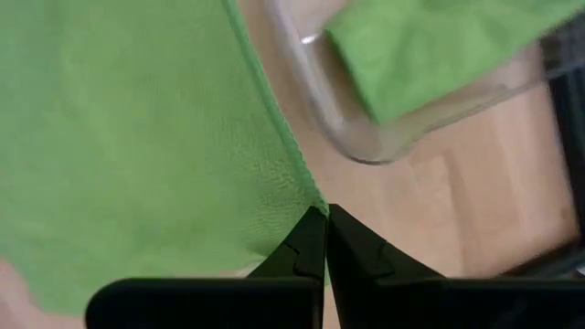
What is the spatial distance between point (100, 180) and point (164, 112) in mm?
77

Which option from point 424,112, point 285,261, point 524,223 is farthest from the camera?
point 524,223

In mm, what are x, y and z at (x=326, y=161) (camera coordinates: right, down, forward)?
(31, -5, 273)

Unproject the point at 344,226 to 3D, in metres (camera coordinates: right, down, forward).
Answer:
(0.015, 0.017, 0.085)

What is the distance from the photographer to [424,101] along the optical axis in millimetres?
237

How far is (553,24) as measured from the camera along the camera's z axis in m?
0.212

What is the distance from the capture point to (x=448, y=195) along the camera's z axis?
11.77 inches

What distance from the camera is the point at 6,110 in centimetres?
21.7

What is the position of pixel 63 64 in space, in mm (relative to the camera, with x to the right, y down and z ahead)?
(-168, -75, 214)

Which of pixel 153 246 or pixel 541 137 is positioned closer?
pixel 153 246

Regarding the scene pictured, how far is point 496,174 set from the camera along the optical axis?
0.996 ft

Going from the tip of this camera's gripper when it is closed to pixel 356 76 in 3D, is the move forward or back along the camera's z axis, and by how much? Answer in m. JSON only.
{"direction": "forward", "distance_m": 0.123}

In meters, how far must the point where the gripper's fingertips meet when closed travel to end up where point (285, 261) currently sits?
0.047

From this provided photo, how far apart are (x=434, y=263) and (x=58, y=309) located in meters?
0.360

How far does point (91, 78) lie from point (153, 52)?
0.050 metres

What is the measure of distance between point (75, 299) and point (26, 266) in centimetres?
4.7

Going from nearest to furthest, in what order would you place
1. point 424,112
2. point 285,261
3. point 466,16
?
1. point 285,261
2. point 466,16
3. point 424,112

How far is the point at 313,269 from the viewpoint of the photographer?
0.201ft

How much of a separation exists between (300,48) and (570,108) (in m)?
0.281

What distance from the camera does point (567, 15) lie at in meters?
0.209

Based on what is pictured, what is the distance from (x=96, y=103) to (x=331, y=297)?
27.2 cm

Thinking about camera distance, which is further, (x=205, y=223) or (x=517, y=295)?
(x=205, y=223)

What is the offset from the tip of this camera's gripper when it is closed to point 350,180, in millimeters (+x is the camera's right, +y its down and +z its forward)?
(44, -6, 171)

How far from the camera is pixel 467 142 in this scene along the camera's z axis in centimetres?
29.2

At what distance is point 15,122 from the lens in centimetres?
22.0

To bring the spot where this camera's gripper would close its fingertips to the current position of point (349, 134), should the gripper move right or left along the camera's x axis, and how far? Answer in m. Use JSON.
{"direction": "right", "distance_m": 0.041}

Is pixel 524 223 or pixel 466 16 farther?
pixel 524 223
